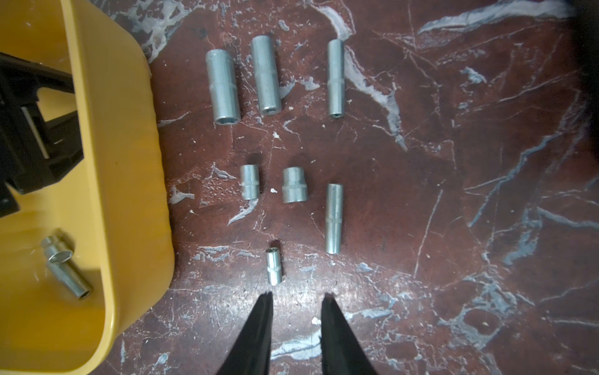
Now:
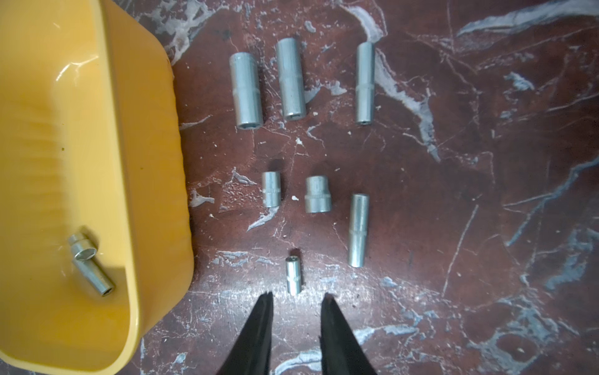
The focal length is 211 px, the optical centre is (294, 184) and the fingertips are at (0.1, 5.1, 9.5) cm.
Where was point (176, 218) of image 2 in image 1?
[154, 215]
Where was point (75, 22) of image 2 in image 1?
[46, 20]
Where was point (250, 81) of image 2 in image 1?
[227, 77]
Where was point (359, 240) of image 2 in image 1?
[334, 227]
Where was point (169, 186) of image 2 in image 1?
[147, 181]
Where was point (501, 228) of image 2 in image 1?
[464, 210]
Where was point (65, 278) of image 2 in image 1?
[38, 283]
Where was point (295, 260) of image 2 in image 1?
[275, 251]
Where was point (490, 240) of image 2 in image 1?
[455, 222]
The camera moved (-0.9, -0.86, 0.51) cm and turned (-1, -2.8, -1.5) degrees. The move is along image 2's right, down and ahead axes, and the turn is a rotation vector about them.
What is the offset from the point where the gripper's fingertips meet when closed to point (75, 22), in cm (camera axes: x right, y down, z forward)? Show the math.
Same point in image 1: (46, 20)
Lens distortion: small
Without the rotation = (46, 20) rotated by (1, 2.8, 1.5) degrees = (70, 17)
Disparity in x = 70 - 75 = -5 px, too small to triangulate
Estimated depth ≈ 16.1 cm
Right of the camera ≈ -16.9 cm
Down from the camera ≈ -11.6 cm
From the fingertips = (right, down, depth) - fingertips = (-16.9, -11.6, 16.1) - (0.1, 5.1, 9.5) = (-17.0, -16.7, 6.6) cm
Between the fingers? no
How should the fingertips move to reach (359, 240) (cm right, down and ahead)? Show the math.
Same point in image 1: (334, 227)
Lens distortion: small
Without the rotation = (334, 227) rotated by (1, 2.8, 1.5) degrees = (344, 225)
Disparity in x = 344 - 359 = -15 px
Pixels from centre = 344 - 294 = 50 px
Depth = (focal length · move right - pixels from centre · move ahead) / disparity = (211 · (-0.9) - 50 · 0.51) / (-15) = (-189.9 - 25.5) / (-15) = -215.4 / (-15) = 14.4 cm
Right of the camera ≈ 4.4 cm
Down from the camera ≈ 3.5 cm
From the fingertips = (right, down, depth) - fingertips = (4.4, 3.5, 14.4) - (0.1, 5.1, 9.5) = (4.3, -1.6, 4.9) cm
Between the fingers? no
